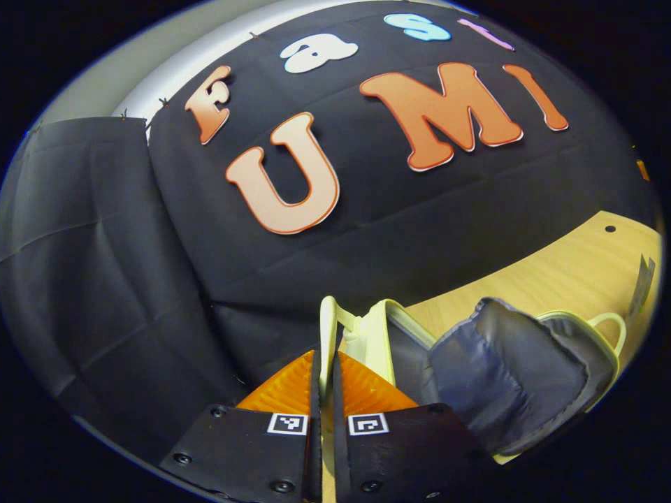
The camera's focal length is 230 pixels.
The front-to-back separation from the spot at pixel x=310, y=99 back to the spot at pixel x=224, y=308 is 24 cm.
The front-to-back separation from the spot at pixel x=399, y=235 back to the spot at pixel x=268, y=279 is 11 cm.
The front-to-back separation from the spot at pixel x=326, y=192 back to the spot at pixel x=366, y=286 is 9 cm.
The range from the camera to the spot at pixel x=465, y=110 is 41 cm.
The estimated distance from the spot at pixel x=399, y=235 to the spot at pixel x=465, y=110 is 46 cm.
distance from the spot at pixel x=366, y=286 to the spot at pixel x=326, y=192 is roughly 34 cm
